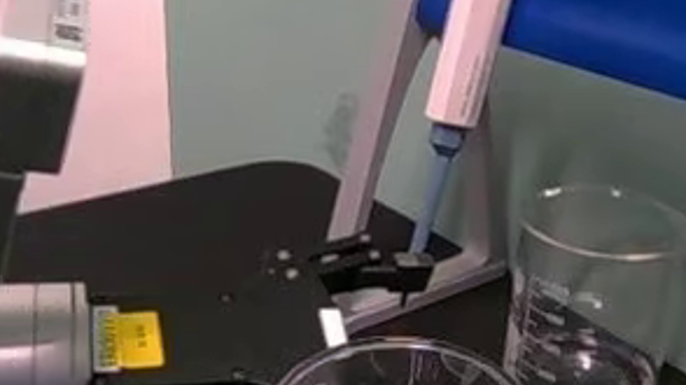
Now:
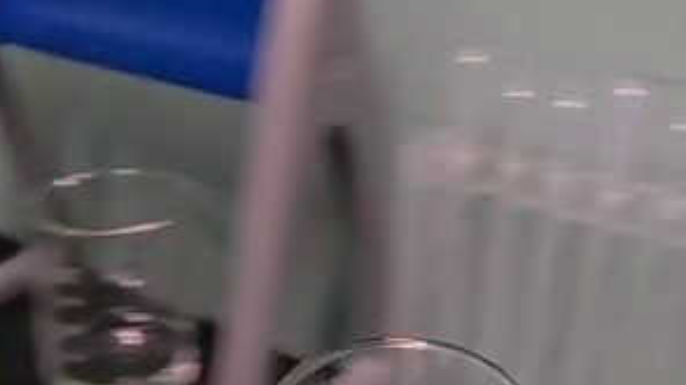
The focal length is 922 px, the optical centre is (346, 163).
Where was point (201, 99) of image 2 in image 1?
out of view
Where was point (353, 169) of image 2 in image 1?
out of view
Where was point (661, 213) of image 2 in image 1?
out of view
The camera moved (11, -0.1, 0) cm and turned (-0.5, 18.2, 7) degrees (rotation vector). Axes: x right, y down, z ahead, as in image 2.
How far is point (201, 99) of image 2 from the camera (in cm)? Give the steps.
In image 1: out of view, so can't triangulate
Depth ≈ 56.5 cm
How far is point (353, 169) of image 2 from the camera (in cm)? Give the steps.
In image 1: out of view, so can't triangulate
Depth ≈ 44.1 cm
